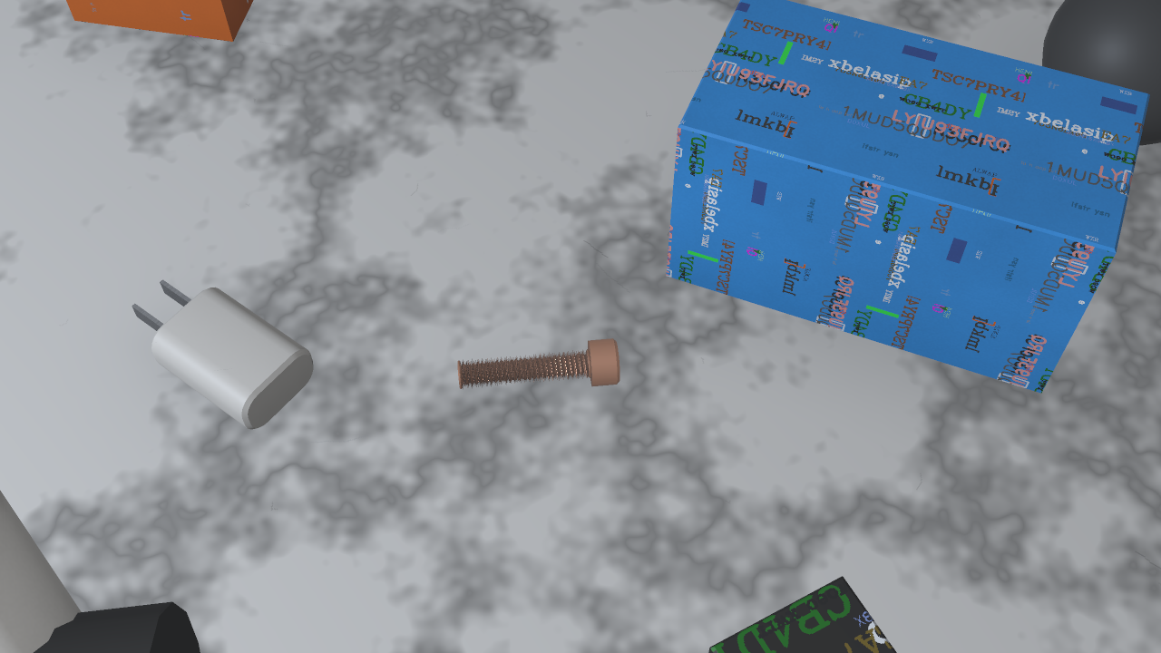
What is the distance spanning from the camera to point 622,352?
0.451 meters

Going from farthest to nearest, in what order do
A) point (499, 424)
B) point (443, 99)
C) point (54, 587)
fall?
point (443, 99), point (499, 424), point (54, 587)

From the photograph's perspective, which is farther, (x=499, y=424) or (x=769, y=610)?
(x=499, y=424)

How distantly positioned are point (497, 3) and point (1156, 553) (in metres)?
0.330

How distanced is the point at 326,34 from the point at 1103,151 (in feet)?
1.009

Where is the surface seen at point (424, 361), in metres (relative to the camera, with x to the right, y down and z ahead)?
(-0.054, 0.012, 0.450)

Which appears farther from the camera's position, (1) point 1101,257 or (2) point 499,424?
(2) point 499,424

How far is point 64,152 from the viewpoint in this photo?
1.659ft

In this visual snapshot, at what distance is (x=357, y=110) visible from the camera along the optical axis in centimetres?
51.8

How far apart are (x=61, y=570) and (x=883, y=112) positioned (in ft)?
0.957

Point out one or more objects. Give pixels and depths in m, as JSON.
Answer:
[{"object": "box", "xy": [902, 187], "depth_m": 0.391}]

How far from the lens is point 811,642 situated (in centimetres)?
29.7

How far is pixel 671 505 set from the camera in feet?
1.370

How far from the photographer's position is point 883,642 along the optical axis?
0.975ft

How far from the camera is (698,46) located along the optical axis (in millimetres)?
537

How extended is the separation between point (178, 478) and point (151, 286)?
8.1cm

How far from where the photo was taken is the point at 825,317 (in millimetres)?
453

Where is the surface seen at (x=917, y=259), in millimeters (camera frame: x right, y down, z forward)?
(106, -21, 412)
